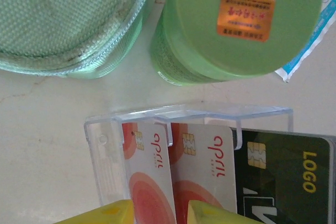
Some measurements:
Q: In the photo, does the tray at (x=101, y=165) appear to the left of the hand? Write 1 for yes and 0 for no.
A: 1
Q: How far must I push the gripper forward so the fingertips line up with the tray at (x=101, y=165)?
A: about 3.1 inches
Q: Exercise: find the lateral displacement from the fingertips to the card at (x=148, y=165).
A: left: 0.3 inches
